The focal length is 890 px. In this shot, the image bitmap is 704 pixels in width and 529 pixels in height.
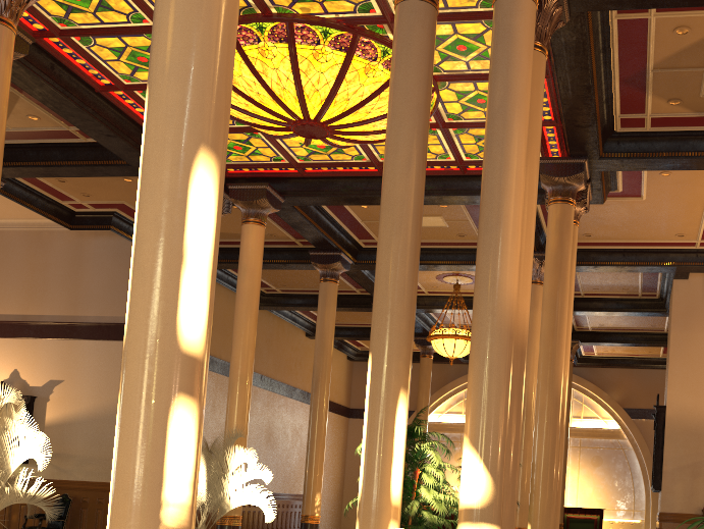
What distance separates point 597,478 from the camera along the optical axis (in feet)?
87.9

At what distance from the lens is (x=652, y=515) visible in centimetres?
2576

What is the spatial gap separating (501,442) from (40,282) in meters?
13.8

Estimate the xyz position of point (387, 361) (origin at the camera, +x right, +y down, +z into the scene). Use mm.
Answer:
(275, 754, 7068)

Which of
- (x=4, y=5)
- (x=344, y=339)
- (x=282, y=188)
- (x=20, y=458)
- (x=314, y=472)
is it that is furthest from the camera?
(x=344, y=339)

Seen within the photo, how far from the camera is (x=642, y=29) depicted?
372 inches

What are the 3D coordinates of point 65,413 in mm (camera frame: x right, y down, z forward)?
(-5386, 2857, 17549)

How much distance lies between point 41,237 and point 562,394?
37.0 feet

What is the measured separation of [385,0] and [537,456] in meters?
5.61

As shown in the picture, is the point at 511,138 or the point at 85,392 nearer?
the point at 511,138

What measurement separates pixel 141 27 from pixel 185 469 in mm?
7833

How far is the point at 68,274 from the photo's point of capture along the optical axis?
18301 mm

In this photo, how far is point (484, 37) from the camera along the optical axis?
9962 millimetres

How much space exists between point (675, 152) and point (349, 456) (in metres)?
20.1

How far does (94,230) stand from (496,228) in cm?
1280

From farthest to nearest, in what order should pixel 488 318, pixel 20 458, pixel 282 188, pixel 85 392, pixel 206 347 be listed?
pixel 85 392, pixel 282 188, pixel 20 458, pixel 488 318, pixel 206 347

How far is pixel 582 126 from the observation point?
11034 millimetres

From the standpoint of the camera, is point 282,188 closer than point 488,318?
No

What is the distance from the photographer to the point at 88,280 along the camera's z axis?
59.5 ft

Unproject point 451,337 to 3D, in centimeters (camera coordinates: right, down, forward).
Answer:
(209, 151, 1886)

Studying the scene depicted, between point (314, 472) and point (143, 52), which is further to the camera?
point (314, 472)

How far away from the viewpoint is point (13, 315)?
60.5 ft

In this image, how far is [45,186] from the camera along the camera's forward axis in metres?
16.3
